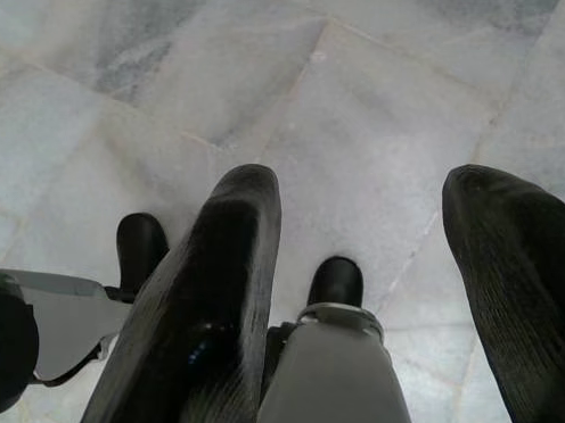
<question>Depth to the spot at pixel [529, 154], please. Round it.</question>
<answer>Around 63 cm.</answer>
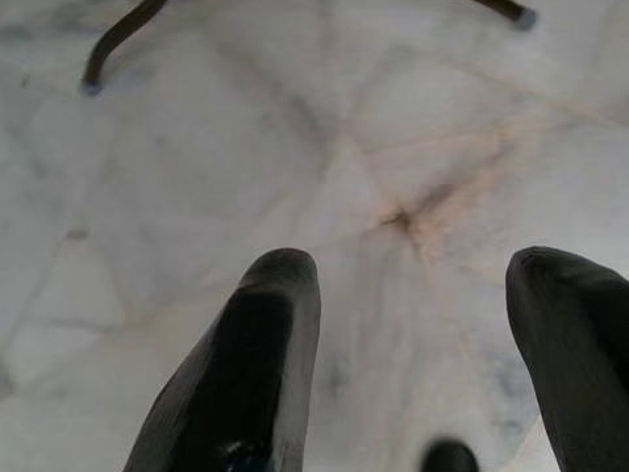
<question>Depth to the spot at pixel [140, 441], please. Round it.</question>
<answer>Around 6 cm.</answer>
